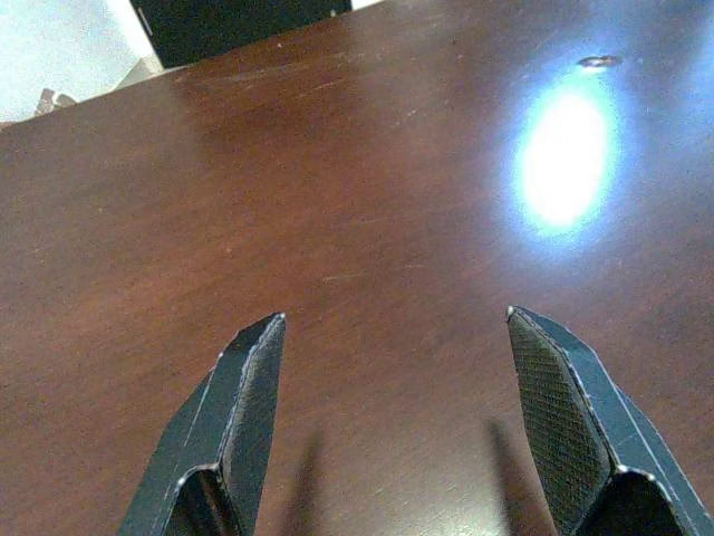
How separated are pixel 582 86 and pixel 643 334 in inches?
8.65

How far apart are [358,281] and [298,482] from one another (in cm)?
9.4

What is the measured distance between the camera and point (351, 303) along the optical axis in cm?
20.5

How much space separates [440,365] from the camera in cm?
17.1

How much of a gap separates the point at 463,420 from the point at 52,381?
189 mm

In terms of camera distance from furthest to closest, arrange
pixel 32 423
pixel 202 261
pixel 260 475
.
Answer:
pixel 202 261
pixel 32 423
pixel 260 475

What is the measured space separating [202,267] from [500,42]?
33.1 centimetres

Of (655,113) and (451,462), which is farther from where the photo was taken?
(655,113)

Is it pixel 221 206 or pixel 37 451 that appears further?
pixel 221 206

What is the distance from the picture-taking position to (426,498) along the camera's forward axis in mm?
137

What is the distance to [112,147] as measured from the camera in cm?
40.2

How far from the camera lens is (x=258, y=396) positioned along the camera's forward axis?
0.09m

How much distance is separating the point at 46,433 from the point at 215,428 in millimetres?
167

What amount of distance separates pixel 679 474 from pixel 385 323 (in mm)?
133

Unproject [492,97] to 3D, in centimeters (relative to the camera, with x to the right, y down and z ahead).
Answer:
(9.7, -12.6, 32.8)

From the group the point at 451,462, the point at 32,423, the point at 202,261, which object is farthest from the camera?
the point at 202,261

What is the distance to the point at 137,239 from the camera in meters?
0.29

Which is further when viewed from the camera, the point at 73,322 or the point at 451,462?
the point at 73,322

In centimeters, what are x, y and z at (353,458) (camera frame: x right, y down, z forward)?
(-0.2, 6.3, 15.1)

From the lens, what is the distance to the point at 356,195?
0.27m

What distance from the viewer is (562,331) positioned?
0.300 ft

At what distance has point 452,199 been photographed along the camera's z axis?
0.816ft

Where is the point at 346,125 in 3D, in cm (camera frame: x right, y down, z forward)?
(-1.1, -11.0, 34.1)
